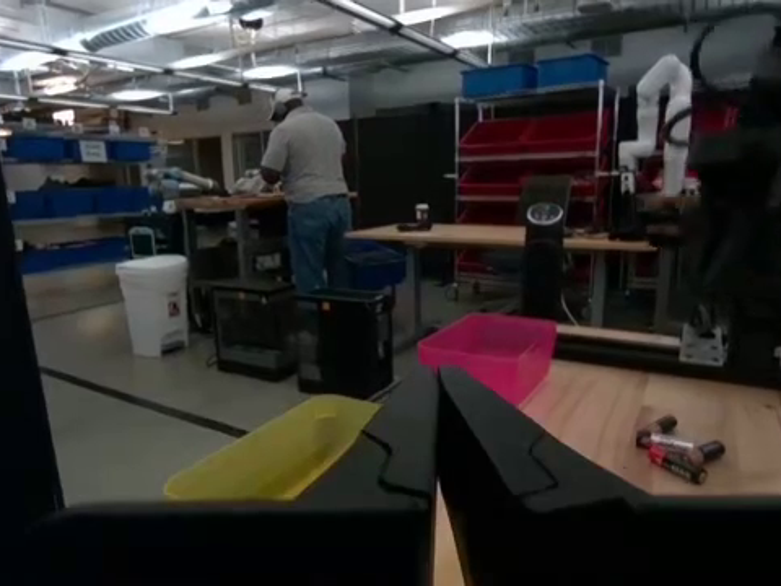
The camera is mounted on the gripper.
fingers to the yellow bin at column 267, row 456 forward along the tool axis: 258 millimeters
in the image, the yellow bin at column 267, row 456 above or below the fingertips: below
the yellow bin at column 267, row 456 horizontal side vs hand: left
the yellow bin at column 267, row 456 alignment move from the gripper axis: left 111 millimeters and down 209 millimeters
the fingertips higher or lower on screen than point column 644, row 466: higher
